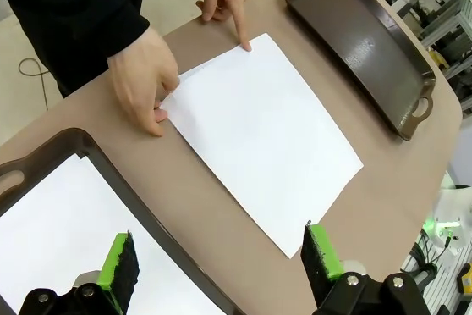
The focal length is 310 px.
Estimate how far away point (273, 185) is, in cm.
44.2
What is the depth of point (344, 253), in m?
0.44
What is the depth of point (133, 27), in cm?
32.9
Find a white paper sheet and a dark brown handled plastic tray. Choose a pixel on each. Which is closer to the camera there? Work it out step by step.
White paper sheet: at (244, 107), depth: about 46.7 cm
Dark brown handled plastic tray: at (342, 14), depth: about 59.9 cm
Comparison: 46.7 < 59.9
Closer to the camera: white paper sheet
